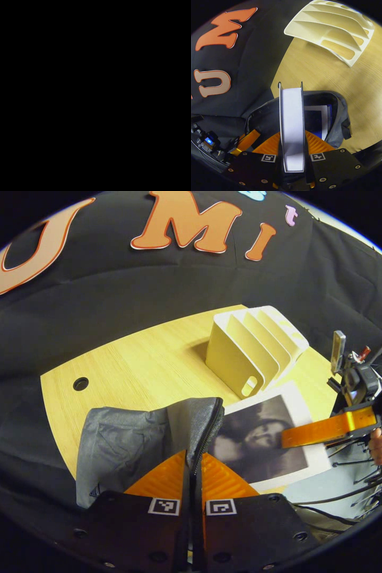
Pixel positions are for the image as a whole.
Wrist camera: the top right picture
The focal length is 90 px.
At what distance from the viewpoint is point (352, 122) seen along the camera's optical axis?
7.79 inches

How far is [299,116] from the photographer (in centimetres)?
10.5

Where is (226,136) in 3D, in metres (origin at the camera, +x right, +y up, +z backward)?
(-0.560, -0.418, -0.553)

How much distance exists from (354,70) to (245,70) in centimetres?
61.6

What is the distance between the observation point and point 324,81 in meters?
0.306

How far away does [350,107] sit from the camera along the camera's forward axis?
0.210 metres

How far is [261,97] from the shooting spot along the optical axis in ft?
2.370

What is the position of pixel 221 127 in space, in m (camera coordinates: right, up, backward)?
(-0.593, -0.318, -0.546)

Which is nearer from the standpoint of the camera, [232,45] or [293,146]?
[293,146]

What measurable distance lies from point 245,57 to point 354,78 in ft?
1.901

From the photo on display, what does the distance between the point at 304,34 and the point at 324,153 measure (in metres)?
0.401

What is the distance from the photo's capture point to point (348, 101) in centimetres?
21.8

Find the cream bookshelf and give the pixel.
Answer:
[331, 24]

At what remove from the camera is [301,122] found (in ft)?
0.338

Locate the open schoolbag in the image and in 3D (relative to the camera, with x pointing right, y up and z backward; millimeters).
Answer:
(339, 106), at (151, -35, -207)

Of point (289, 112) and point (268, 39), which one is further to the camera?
point (268, 39)

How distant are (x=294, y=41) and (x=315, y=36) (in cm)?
25.8

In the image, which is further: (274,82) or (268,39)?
(274,82)

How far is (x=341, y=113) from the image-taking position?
0.208 meters
